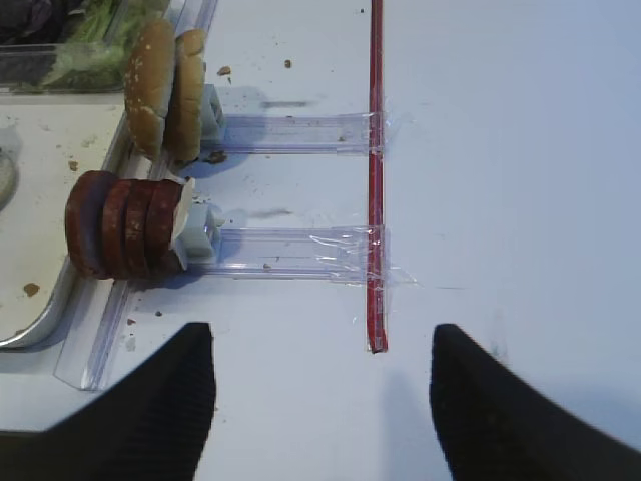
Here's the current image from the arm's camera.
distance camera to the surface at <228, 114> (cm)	37
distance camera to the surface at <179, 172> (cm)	34
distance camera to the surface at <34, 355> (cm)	28
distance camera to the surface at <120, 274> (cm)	27
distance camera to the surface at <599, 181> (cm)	32
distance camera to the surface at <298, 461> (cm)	24
